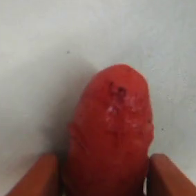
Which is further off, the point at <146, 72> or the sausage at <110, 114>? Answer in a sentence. My answer is the point at <146, 72>.
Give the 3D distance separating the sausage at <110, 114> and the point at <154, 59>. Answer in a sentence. That's roughly 38 mm.
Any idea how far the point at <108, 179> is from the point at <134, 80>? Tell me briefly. Estimated: 30 mm.
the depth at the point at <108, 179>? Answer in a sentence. It's 100 mm away.
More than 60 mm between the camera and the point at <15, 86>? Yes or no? Yes
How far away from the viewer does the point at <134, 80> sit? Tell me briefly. Estimated at 97 mm.
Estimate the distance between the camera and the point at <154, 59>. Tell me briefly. Around 124 mm.
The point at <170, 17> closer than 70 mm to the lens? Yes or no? No
